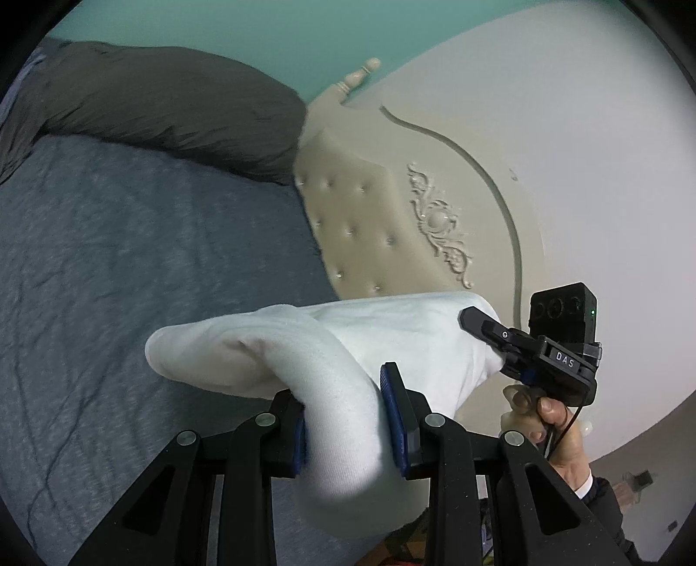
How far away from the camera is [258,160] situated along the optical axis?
0.702m

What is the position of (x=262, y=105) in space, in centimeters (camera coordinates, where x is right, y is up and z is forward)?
(-25.1, 56.1, 61.8)

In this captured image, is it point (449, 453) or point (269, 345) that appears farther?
point (269, 345)

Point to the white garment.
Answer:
[348, 348]

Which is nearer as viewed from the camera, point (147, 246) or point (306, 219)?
point (147, 246)

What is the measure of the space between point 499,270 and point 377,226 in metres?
0.366

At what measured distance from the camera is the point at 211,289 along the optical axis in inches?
21.19

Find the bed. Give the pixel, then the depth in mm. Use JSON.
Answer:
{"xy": [131, 270], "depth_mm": 397}

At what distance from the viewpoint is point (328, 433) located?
8.0cm

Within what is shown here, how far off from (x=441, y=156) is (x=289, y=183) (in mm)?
539

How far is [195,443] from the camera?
0.061 metres

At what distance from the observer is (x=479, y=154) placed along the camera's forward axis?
1.944 ft

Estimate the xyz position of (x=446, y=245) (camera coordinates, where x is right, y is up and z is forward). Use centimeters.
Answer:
(26.2, 12.8, 65.8)

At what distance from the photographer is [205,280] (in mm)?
537

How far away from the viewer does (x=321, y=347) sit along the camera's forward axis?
10.0cm

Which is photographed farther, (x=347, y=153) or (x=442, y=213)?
(x=347, y=153)

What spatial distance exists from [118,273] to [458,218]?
792 millimetres

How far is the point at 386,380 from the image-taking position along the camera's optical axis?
0.100 metres

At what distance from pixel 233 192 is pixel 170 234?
0.895 ft
